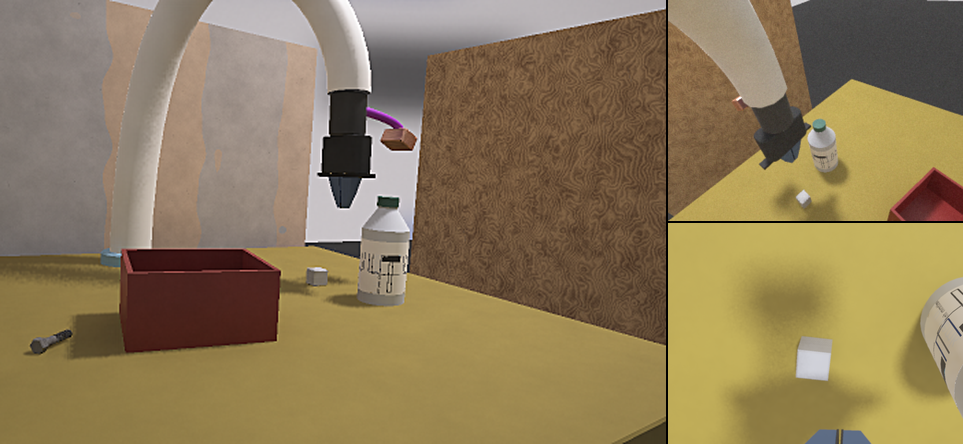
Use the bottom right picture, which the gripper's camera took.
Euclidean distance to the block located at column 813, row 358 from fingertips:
10 cm
